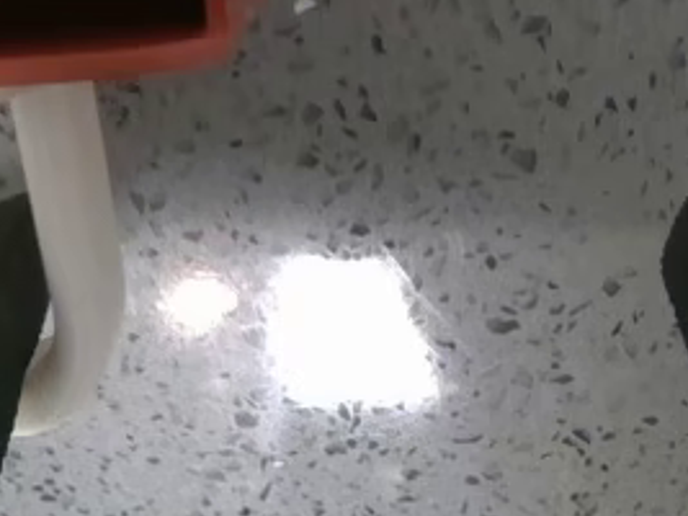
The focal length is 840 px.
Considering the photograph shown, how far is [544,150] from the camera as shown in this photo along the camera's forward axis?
143mm

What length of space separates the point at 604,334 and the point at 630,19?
0.184 feet

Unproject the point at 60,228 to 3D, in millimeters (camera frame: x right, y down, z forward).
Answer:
(-39, -4, 112)

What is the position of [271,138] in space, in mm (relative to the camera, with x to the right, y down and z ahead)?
(-12, -20, 141)

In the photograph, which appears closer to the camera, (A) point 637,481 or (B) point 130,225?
(B) point 130,225

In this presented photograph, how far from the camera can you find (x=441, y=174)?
0.473 feet

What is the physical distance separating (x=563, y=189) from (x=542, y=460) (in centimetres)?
5.6

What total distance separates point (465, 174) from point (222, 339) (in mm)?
53

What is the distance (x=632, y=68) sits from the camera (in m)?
0.138

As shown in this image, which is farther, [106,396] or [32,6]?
[106,396]

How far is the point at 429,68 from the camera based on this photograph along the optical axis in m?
0.138

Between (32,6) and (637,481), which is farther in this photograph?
(637,481)

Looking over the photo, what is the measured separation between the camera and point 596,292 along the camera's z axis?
15.3cm

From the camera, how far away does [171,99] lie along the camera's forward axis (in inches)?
5.44

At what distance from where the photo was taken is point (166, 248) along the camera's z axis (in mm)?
148

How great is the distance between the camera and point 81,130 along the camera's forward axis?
0.113m

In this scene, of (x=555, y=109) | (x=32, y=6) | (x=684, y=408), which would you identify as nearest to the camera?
(x=32, y=6)

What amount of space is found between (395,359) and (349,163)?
1.53 inches

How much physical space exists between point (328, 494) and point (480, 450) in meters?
0.032

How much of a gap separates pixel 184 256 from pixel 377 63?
0.048m

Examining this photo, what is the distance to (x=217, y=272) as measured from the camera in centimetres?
15.0

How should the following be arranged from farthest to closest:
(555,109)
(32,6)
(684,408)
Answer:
(684,408)
(555,109)
(32,6)

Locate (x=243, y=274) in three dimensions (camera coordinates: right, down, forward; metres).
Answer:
(-0.018, 0.003, 0.151)
